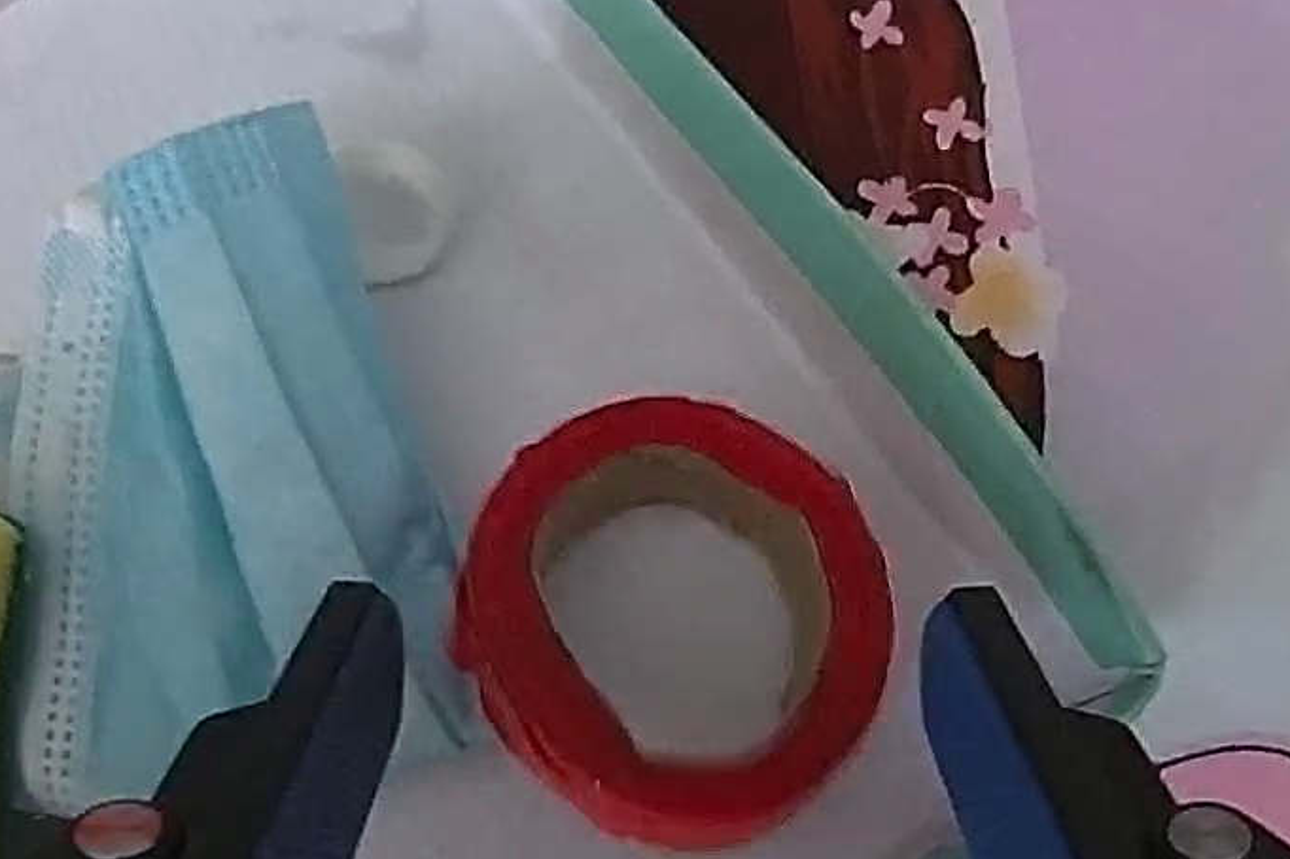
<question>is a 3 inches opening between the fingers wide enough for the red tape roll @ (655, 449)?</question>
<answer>Yep</answer>
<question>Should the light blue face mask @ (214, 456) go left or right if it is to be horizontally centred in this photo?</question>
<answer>Right</answer>
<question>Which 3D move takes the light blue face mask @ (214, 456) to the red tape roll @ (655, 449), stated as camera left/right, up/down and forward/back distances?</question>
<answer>Right: 2.2 inches, then up: 0.0 inches, then forward: 0.5 inches</answer>
